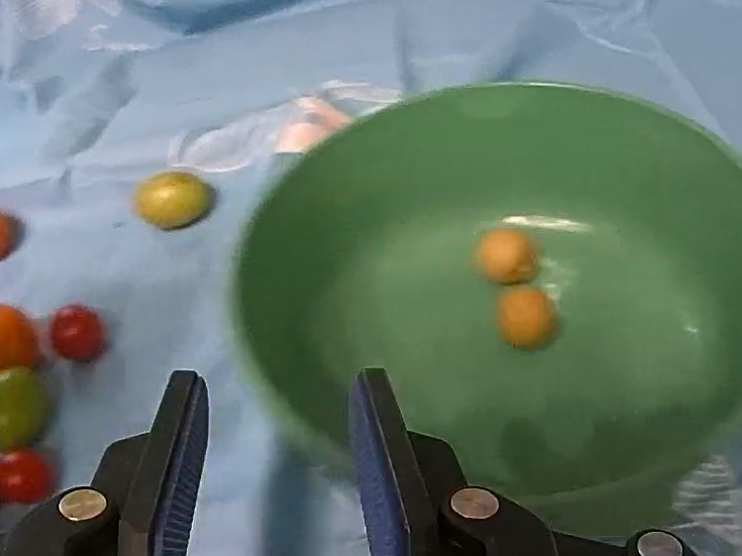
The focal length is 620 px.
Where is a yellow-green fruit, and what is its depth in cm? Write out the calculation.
Pixel: (172, 202)
Edge pixels: (133, 200), (212, 200)
Size in the image = 212 − 133 = 79 px
Physical size ≈ 5.0 cm
Depth = focal length × physical size / size in the image = 620 × 5.0 / 79 = 39.2 cm
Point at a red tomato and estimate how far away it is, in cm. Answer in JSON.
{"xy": [76, 325], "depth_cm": 31.4}
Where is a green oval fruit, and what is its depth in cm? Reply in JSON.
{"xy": [14, 398], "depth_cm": 28.0}
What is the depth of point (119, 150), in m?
0.428
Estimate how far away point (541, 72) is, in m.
0.408
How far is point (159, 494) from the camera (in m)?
0.086
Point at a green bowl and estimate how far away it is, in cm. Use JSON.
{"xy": [665, 251], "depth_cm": 24.1}
